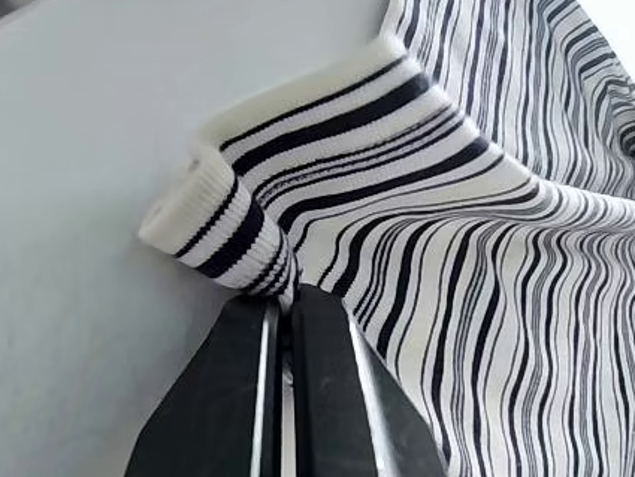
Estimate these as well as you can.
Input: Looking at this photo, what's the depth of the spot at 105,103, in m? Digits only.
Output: 0.086
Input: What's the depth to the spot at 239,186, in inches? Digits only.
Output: 3.3
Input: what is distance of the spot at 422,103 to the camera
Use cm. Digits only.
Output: 10.4
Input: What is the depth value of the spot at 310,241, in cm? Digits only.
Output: 10.1
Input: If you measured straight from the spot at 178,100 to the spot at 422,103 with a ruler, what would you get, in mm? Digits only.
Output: 53
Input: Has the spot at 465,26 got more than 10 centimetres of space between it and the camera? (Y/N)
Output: Y
